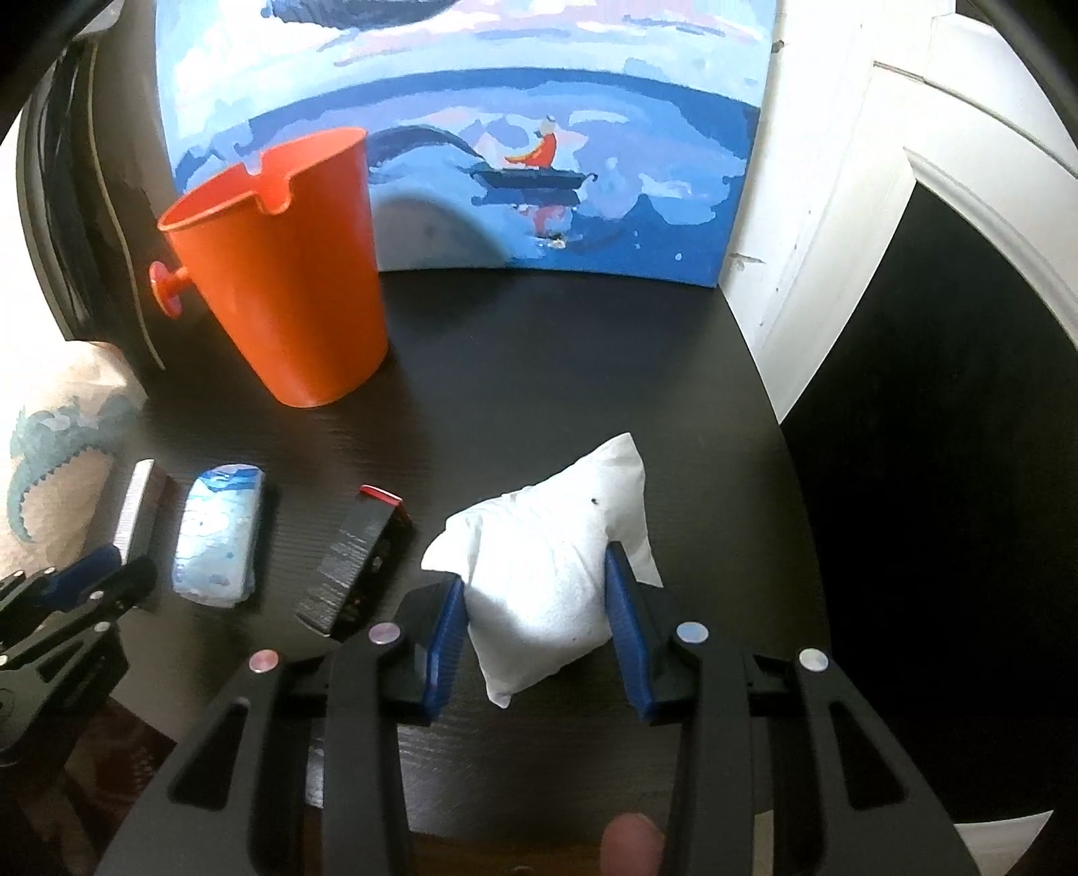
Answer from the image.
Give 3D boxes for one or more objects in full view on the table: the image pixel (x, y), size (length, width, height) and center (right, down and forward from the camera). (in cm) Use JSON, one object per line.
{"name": "black small box", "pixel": [352, 575], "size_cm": [6.9, 2.5, 2.2], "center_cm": [-8.1, 5.8, 16.8]}

